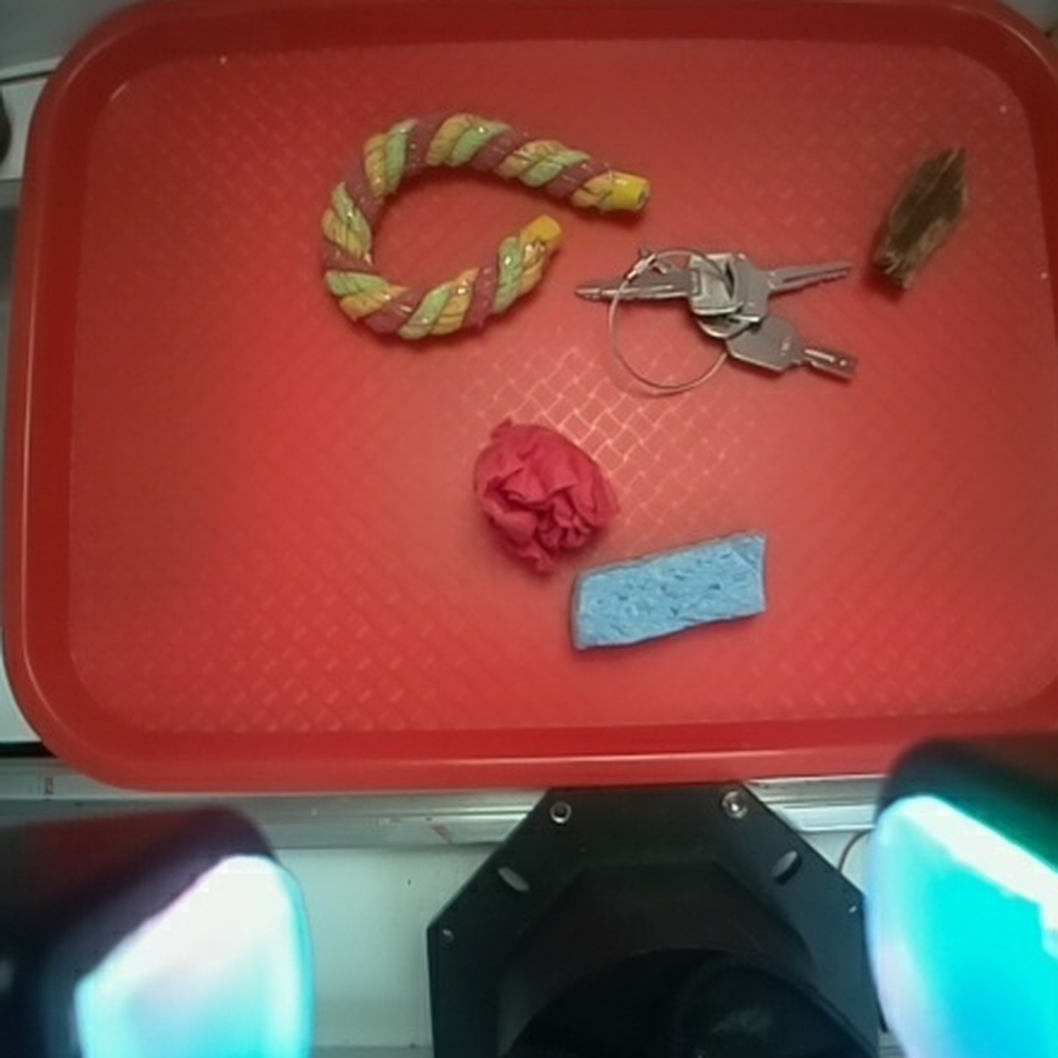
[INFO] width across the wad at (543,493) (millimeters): 47
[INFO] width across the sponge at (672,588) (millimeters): 27
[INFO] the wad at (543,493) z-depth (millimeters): 249
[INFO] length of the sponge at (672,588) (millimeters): 68
